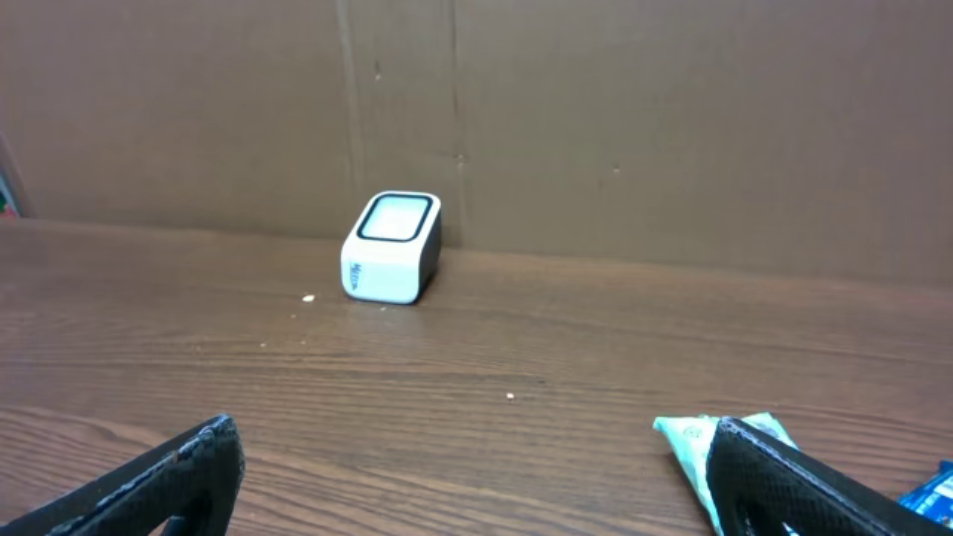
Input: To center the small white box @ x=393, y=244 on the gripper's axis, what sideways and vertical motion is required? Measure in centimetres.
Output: Left by 9 centimetres / down by 12 centimetres
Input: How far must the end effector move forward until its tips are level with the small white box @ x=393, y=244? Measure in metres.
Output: 0.40 metres
